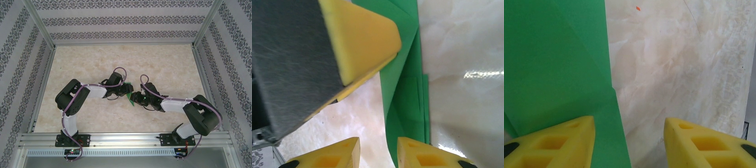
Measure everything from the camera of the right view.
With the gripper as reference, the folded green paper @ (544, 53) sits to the left.
